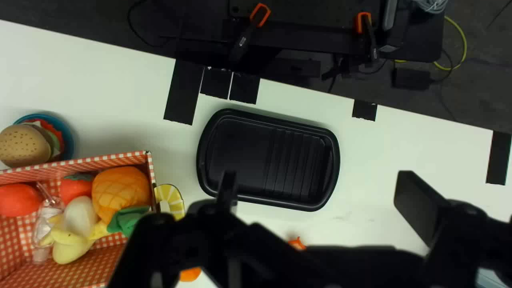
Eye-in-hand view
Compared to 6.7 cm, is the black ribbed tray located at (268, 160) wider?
Yes

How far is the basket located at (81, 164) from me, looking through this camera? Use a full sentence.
The basket located at (81, 164) lies at roughly 39.4 cm from the camera.

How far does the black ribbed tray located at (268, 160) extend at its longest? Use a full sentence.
At full length, the black ribbed tray located at (268, 160) measures close to 25.9 cm.

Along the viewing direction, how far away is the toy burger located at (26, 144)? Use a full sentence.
From the viewpoint of this photo, the toy burger located at (26, 144) is 41.2 cm away.

